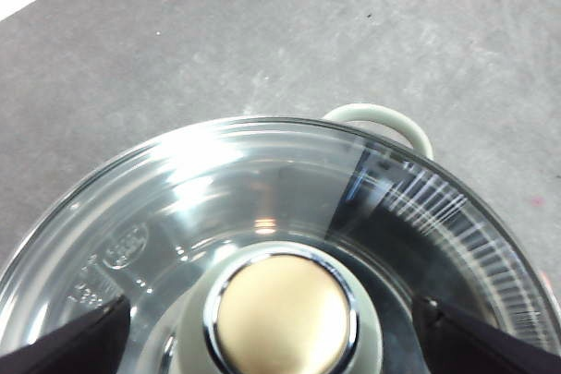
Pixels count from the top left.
<question>How far across, left or right, is the knob at pixel (283, 327) from the jaws? Give it in millimeters.</question>
<answer>3 millimeters to the right</answer>
<question>Guess how far the knob at pixel (283, 327) is from the lens. Give it in millimeters.</question>
<answer>121 millimeters</answer>
